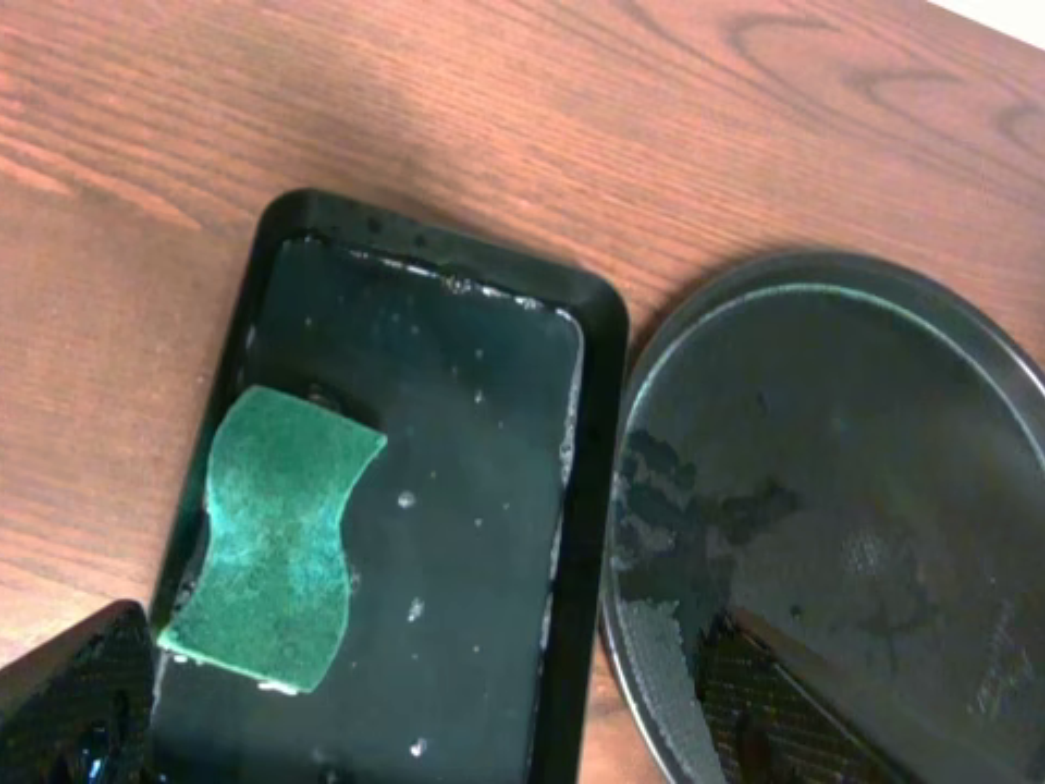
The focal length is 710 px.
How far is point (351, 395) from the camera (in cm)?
34.6
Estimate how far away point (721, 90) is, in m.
0.461
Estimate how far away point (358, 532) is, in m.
0.331
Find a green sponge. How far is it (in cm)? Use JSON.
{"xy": [260, 621], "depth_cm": 28.7}
